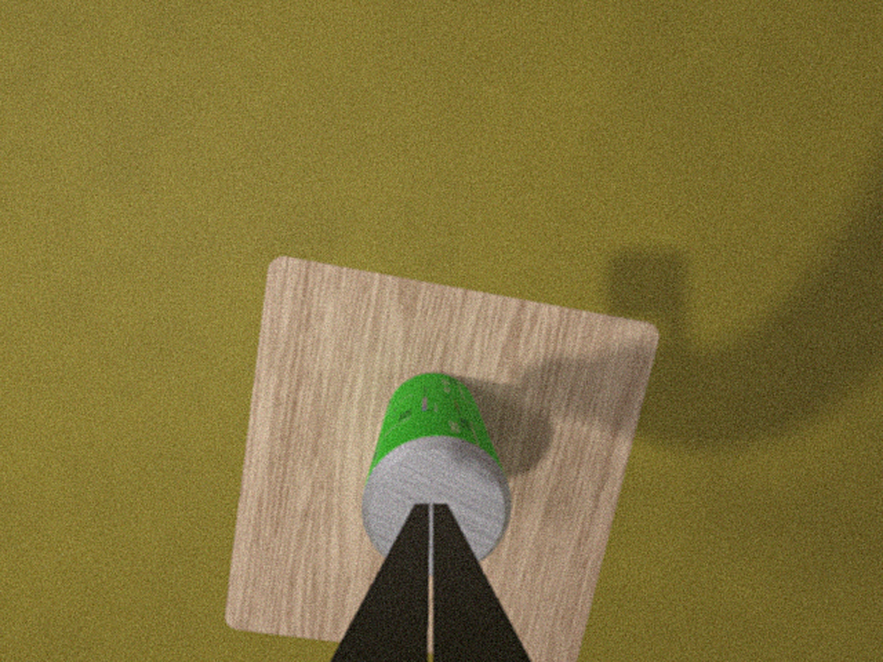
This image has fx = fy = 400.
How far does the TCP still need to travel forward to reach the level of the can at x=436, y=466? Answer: 6.7 cm
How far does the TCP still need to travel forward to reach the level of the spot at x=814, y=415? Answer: 19.5 cm
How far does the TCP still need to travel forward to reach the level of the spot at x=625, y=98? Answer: 18.9 cm
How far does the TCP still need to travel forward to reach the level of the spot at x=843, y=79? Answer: 19.2 cm
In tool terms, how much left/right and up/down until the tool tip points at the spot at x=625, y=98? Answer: right by 13.0 cm; up by 17.8 cm
